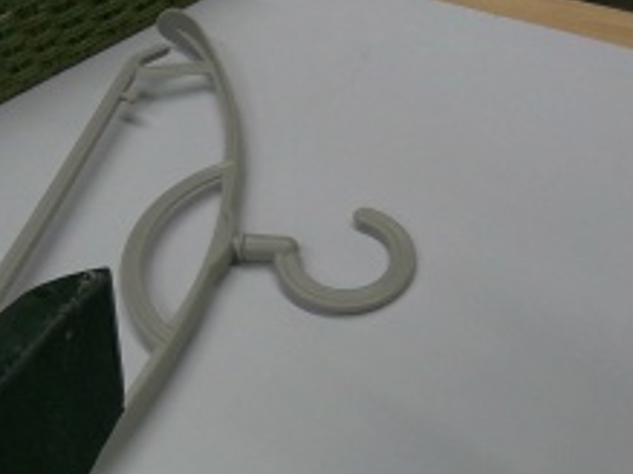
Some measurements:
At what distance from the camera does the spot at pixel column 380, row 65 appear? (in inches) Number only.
16.4
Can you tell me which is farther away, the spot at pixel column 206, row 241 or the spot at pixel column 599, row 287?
spot at pixel column 206, row 241
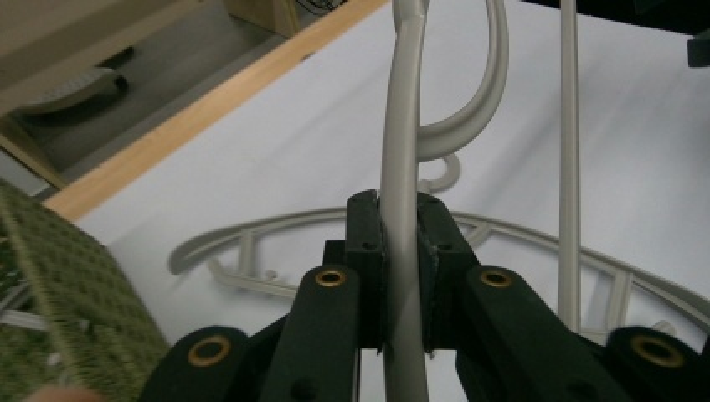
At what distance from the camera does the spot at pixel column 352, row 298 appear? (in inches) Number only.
2.7
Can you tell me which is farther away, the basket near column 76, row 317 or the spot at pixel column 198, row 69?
spot at pixel column 198, row 69
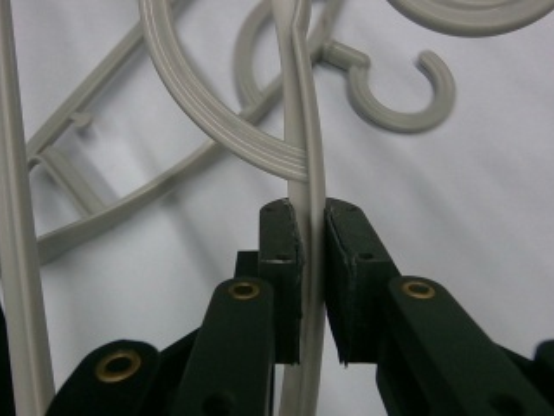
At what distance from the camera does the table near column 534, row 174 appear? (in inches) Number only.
8.1
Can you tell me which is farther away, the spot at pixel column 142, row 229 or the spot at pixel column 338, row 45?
spot at pixel column 338, row 45
